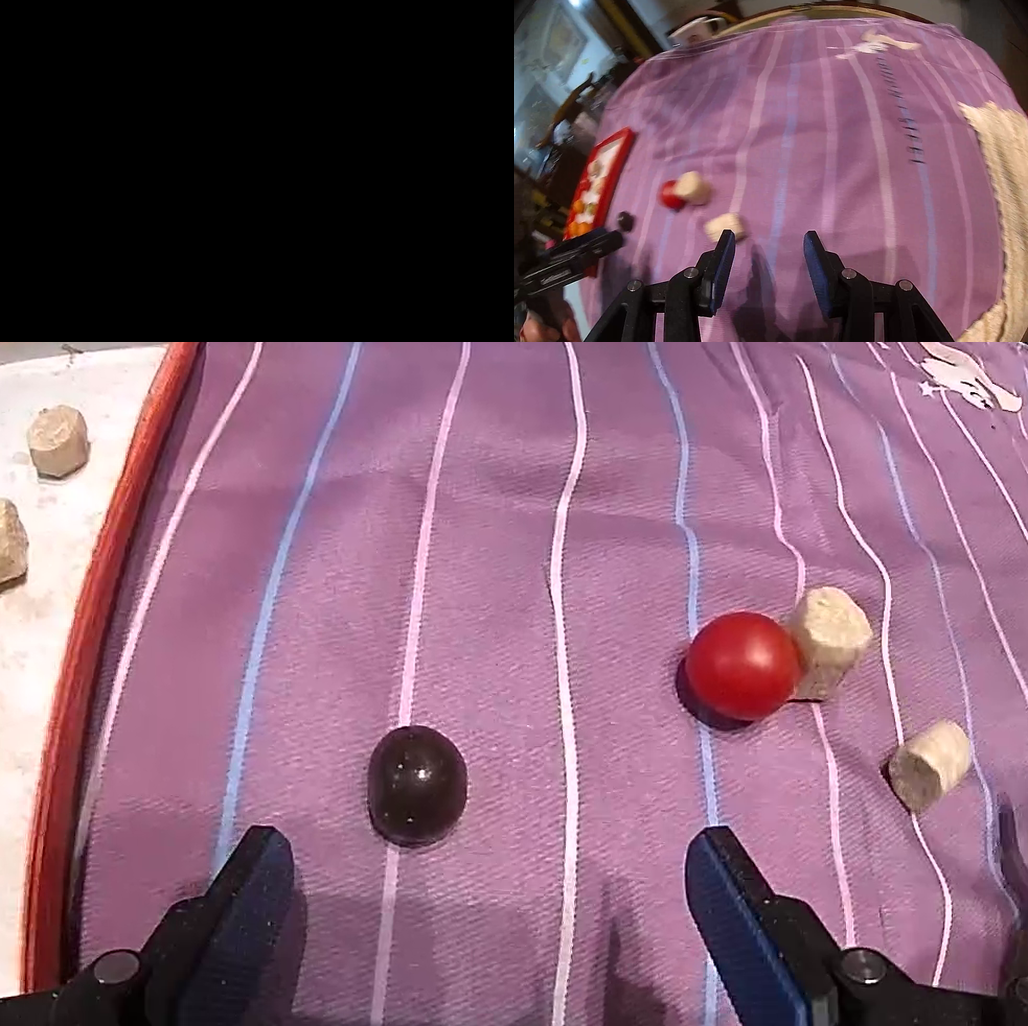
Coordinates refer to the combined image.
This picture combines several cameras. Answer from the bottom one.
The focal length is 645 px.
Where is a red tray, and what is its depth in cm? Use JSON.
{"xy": [116, 544], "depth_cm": 15.6}
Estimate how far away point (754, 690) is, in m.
0.17
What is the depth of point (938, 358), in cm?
34.6
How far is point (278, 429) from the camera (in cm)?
20.8
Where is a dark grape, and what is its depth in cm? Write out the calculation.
Location: (417, 785)
Opposite edges: (366, 788), (468, 788)
Span in pixels = 468 - 366 = 102 px
Real span ≈ 2.4 cm
Distance = focal length · real span / span in pixels = 645 · 2.4 / 102 = 15.2 cm
